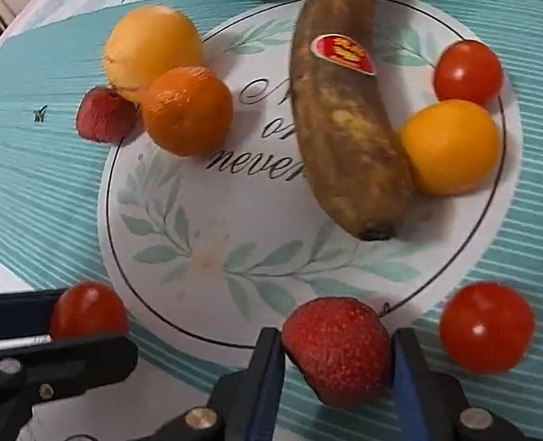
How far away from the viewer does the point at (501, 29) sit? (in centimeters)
16.2 centimeters.
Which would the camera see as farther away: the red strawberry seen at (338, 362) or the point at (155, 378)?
The point at (155, 378) sits farther back.
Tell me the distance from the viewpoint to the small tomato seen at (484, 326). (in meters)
Roughly 0.096 meters from the viewpoint.
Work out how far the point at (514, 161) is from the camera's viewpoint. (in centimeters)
Somewhere near 13.4 centimeters.
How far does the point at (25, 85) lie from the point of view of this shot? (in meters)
The depth is 0.327 meters.
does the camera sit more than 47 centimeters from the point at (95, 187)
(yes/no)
No.
